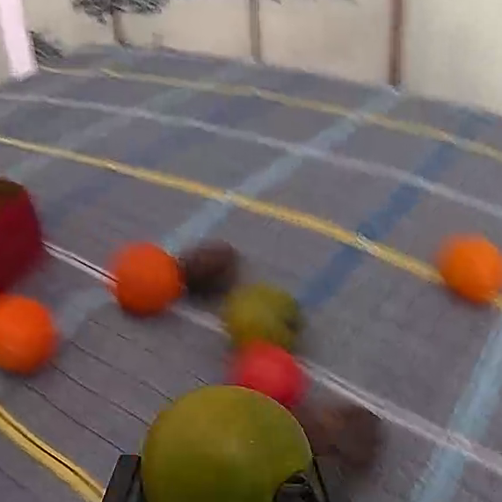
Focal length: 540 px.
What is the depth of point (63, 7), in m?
1.47
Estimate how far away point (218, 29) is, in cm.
122.3
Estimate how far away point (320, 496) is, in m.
0.10
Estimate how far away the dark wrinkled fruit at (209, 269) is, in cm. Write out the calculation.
Physical size ≈ 3.0 cm
Edge pixels: (183, 277), (238, 261)
Size in pixels = √((238 - 183)² + (277 - 261)²) = 57 px
Distance = focal length × physical size / size in pixels = 540 × 3.0 / 57 = 28.4 cm
